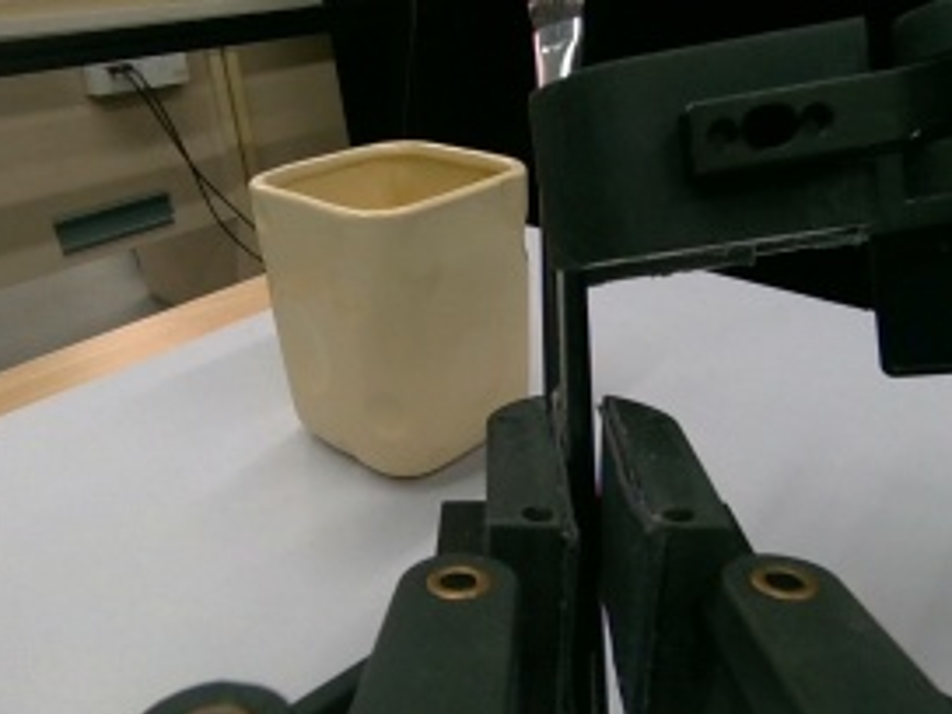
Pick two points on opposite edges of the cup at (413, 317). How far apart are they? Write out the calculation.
Real span ≈ 13.2 cm
Endpoints: (379, 146), (442, 462)
Apparent span = sqrt((442 - 379)^2 + (462 - 146)^2) = 322 px
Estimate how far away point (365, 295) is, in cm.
24.9
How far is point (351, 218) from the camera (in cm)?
23.7
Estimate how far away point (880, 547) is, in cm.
25.8
